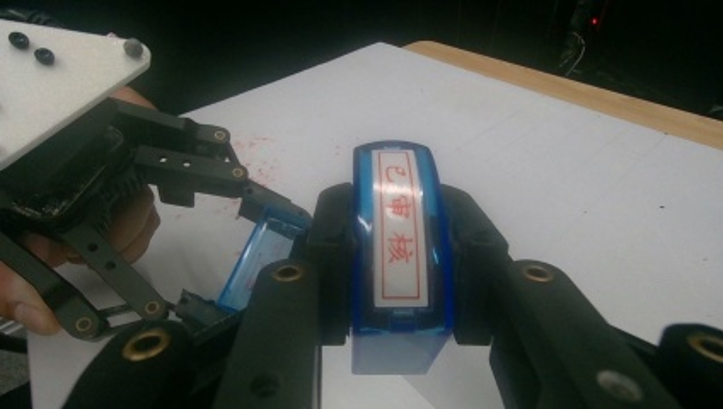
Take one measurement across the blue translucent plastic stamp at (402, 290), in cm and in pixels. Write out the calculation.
Physical size: about 6.1 cm
Edges: (402, 142), (402, 374)
Size in pixels = 374 - 142 = 232 px
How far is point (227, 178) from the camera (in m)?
0.174
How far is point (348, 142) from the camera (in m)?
0.367
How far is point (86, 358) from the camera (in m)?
0.214
